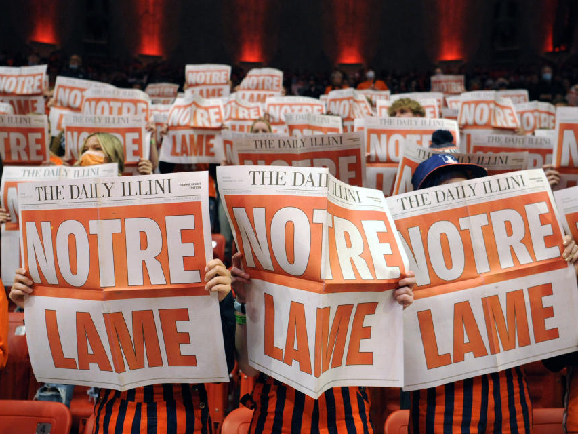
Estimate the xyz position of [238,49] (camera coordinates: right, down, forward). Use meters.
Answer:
(-1.86, -6.24, 22.47)

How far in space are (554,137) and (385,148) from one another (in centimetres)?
111

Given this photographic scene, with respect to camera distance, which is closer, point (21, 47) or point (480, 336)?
point (480, 336)

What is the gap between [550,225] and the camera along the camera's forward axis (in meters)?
2.05

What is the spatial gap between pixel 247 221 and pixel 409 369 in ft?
2.41

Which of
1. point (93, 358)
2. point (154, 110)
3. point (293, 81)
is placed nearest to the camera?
point (93, 358)

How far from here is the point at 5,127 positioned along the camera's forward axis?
4.76 m

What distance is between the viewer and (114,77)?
15.3m

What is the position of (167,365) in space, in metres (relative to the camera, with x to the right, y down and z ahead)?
(-0.39, 0.48, 1.95)

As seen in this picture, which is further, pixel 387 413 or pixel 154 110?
pixel 154 110

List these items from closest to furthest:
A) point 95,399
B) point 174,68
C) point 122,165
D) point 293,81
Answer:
point 95,399, point 122,165, point 293,81, point 174,68

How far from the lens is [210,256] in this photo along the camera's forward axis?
1884 mm

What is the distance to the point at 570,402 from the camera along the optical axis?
2.11m

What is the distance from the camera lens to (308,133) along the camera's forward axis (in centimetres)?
483

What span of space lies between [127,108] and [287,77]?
13.9 m

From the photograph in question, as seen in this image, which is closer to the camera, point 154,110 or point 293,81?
point 154,110

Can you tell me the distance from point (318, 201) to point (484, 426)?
97 cm

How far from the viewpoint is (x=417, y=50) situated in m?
22.9

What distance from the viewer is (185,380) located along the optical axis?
1.95 meters

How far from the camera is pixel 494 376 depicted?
81.7 inches

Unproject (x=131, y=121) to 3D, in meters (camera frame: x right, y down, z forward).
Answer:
(-1.27, -0.77, 4.87)

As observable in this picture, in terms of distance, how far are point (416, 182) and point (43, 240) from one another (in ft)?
4.79

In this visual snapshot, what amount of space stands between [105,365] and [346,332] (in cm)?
79
